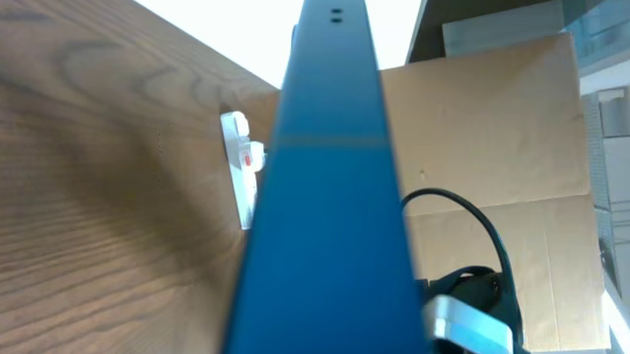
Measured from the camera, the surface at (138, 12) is 18 inches away.
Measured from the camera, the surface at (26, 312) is 10 inches away.
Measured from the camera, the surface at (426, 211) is 40 inches away.
